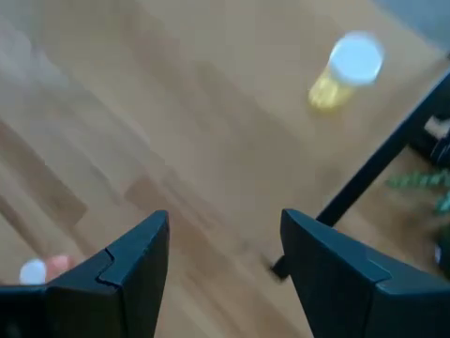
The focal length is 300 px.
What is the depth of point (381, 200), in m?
0.357
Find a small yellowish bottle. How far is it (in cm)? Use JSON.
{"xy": [352, 69], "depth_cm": 16.2}
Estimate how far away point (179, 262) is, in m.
0.363
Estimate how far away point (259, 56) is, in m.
0.229
